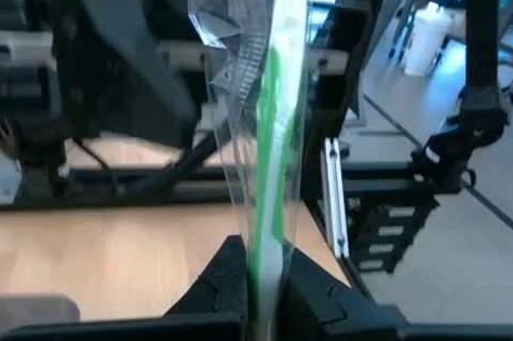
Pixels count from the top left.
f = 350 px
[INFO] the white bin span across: 1.0 ft.
